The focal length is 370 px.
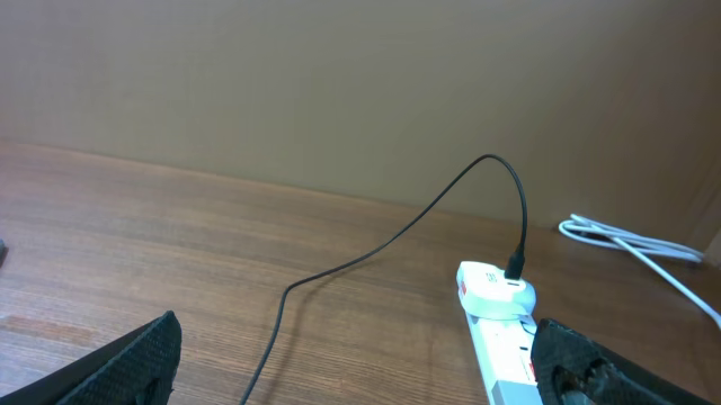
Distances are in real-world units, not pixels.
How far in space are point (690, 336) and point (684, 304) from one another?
0.246 ft

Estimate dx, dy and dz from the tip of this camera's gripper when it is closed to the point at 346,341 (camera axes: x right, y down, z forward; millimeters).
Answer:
(-10, 95, 243)

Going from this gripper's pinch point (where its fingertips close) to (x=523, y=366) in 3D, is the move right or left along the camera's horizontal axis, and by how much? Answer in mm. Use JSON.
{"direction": "right", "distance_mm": 140}

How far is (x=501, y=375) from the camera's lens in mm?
294

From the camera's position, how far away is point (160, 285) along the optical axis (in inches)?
14.73

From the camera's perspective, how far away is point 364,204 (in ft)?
2.012

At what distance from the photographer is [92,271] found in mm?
379

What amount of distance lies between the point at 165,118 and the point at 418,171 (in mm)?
443

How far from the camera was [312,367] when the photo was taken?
307 millimetres

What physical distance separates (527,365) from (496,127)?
1.211 ft

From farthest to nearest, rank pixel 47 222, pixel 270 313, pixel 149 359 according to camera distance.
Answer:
1. pixel 47 222
2. pixel 270 313
3. pixel 149 359

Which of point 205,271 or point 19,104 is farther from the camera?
point 19,104

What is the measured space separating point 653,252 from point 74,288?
2.476ft

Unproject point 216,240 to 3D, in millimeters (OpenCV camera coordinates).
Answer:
(-178, 49, 463)

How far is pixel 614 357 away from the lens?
0.071 meters

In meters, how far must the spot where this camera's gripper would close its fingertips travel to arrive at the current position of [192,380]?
0.249

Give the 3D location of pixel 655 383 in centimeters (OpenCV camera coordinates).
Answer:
(5.1, 3.1, 6.2)

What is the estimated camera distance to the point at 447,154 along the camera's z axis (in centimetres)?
59.2

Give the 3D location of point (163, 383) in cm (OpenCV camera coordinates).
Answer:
(-4.6, 4.4, 8.7)

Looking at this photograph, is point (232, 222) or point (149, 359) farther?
point (232, 222)

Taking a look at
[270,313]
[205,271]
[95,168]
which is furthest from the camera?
[95,168]

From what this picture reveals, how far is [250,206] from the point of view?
1.830ft

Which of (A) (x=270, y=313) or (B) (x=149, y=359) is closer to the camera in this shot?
(B) (x=149, y=359)

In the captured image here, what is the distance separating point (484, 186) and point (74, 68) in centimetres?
71.3

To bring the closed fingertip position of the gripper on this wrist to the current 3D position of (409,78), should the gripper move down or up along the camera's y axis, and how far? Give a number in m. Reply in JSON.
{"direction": "up", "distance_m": 0.221}

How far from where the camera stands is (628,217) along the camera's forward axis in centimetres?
59.6

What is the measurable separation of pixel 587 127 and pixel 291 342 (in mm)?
522
